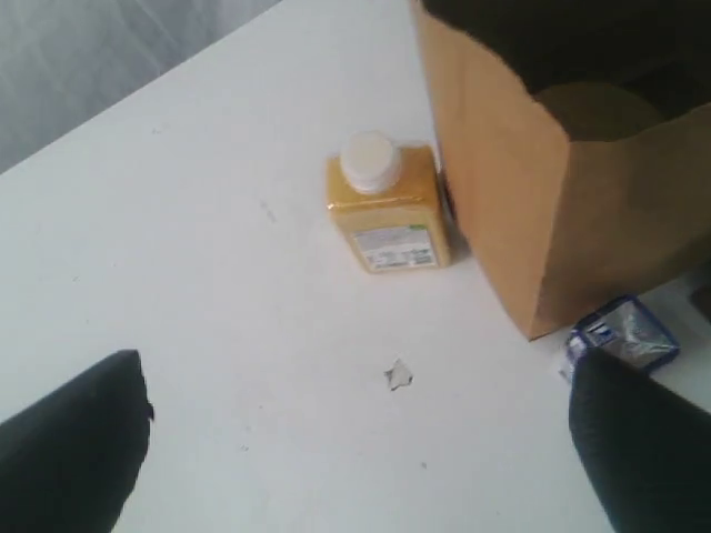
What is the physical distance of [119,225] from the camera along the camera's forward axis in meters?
0.592

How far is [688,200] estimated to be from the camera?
0.259 m

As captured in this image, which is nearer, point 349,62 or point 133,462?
point 133,462

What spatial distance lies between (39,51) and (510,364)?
2.183ft

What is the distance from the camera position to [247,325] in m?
0.503

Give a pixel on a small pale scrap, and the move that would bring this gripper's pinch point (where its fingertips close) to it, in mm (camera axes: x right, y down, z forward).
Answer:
[397, 376], offset (34, 80, 331)

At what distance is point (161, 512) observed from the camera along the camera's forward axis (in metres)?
0.447

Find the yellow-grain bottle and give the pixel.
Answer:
(383,205)

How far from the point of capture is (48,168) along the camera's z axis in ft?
2.170

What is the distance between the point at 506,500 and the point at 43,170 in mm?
612

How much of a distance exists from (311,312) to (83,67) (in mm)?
490

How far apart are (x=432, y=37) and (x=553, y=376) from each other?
0.280 metres

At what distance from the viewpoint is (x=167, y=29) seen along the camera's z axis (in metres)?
0.744

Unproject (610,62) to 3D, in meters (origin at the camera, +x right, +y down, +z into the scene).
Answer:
(0.195, -0.136, 0.420)

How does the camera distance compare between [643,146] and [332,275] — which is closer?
[643,146]

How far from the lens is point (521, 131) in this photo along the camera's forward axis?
9.31 inches

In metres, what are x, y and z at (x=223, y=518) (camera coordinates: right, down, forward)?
(-0.102, 0.217, 0.434)

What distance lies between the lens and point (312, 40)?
652 mm
